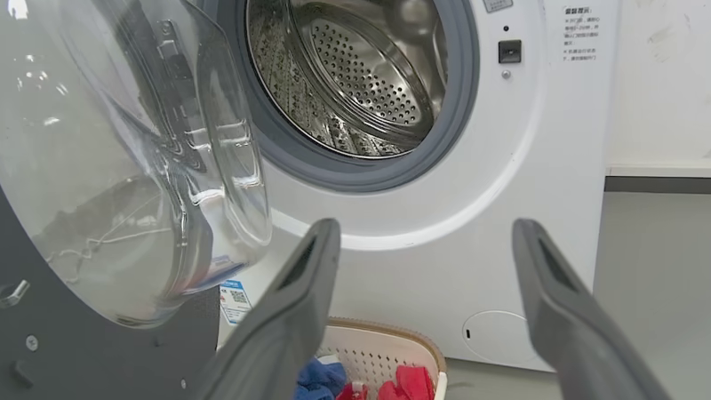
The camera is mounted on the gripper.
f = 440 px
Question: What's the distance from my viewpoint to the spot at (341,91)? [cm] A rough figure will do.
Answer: 93

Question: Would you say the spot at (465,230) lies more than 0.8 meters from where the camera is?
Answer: No.

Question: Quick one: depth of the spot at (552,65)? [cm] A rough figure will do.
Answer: 39

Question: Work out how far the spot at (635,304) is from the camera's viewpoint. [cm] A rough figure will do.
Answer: 70

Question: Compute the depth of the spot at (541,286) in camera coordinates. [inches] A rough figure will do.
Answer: 3

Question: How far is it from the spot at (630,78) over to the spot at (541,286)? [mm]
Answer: 1008

